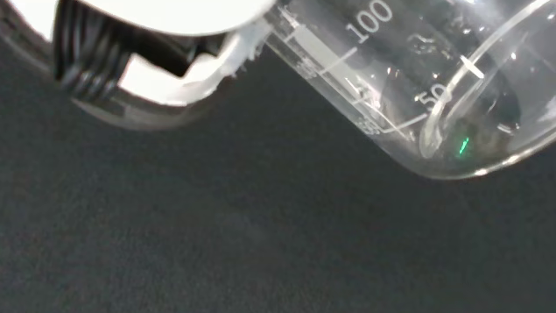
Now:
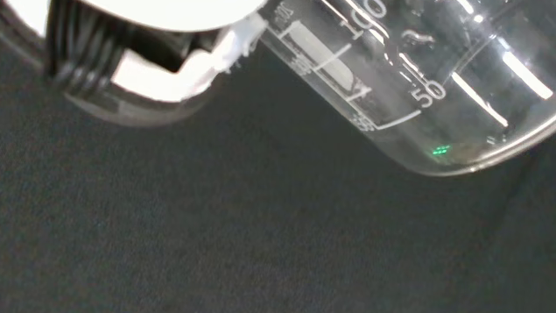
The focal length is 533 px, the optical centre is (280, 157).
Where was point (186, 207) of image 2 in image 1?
[209, 277]
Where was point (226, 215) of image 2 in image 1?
[254, 288]
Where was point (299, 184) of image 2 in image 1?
[341, 251]
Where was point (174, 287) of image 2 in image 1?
out of view
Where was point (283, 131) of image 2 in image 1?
[317, 188]
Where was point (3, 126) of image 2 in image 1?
[24, 189]
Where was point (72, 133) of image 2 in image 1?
[89, 195]
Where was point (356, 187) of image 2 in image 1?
[415, 255]
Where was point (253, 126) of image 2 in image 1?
[282, 183]
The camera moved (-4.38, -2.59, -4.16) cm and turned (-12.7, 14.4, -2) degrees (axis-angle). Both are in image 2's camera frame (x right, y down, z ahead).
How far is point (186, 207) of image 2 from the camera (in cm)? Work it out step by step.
In image 1: (209, 277)
Lens distortion: small
With the camera's turn undone = (209, 277) rotated by (12.7, -14.4, 2) degrees = (66, 155)
Shift in x = 66 − 186 = -120 px
Pixels from centre = 66 − 280 = -214 px
Depth = (focal length × move right − pixels from centre × move ahead) ÷ shift = (533 × (-4.38) − (-214) × (-4.16)) ÷ (-120) = (-2334.54 − 890.24) ÷ (-120) = -3224.78 ÷ (-120) = 26.9 cm
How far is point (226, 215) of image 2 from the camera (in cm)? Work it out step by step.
In image 1: (254, 288)
Lens distortion: small
With the camera's turn undone = (254, 288) rotated by (12.7, -14.4, 2) degrees = (115, 166)
Shift in x = 115 − 226 = -111 px
Pixels from centre = 115 − 280 = -165 px
Depth = (focal length × move right − pixels from centre × move ahead) ÷ shift = (533 × (-4.38) − (-165) × (-4.16)) ÷ (-111) = (-2334.54 − 686.4) ÷ (-111) = -3020.94 ÷ (-111) = 27.2 cm
